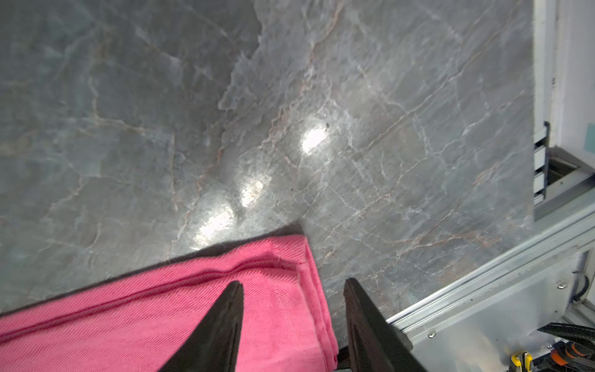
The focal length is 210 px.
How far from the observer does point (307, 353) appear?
0.676 feet

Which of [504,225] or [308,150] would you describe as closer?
[308,150]

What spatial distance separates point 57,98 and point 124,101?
20 mm

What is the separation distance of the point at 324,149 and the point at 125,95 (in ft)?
0.258

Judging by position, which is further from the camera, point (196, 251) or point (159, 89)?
point (196, 251)

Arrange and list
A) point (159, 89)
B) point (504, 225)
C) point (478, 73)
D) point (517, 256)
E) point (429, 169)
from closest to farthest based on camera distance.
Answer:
1. point (159, 89)
2. point (478, 73)
3. point (429, 169)
4. point (504, 225)
5. point (517, 256)

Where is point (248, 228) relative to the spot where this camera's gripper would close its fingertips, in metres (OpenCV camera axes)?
(-0.025, -0.027, 0.019)

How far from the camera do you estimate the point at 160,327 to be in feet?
0.446

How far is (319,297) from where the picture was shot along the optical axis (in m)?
0.160

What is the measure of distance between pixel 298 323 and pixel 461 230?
0.143 m

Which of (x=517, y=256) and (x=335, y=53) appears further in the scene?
(x=517, y=256)

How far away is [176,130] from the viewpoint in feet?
0.267

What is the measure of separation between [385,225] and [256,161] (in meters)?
0.093

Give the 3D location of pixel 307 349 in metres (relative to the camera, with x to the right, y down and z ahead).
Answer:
(0.014, 0.151, 0.201)

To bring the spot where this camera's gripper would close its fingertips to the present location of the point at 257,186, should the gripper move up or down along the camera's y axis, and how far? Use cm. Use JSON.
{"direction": "up", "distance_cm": 4.9}

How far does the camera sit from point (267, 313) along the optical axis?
15.4cm

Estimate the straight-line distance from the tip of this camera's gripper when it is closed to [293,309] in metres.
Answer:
0.074

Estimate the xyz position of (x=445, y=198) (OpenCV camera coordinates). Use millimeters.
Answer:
(97, 10, 133)

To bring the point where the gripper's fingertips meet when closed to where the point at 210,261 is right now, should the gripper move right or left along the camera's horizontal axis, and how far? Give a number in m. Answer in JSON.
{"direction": "left", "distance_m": 0.047}

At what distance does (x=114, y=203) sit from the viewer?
0.092 metres

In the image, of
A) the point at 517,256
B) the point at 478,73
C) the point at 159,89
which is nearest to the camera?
the point at 159,89

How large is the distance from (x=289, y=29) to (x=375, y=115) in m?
0.049

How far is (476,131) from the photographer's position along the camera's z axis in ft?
0.361

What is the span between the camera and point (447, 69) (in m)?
0.090

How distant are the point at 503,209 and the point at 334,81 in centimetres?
16.4

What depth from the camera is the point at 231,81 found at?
0.076 meters

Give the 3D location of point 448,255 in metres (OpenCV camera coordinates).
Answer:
(0.127, 0.056, 0.170)
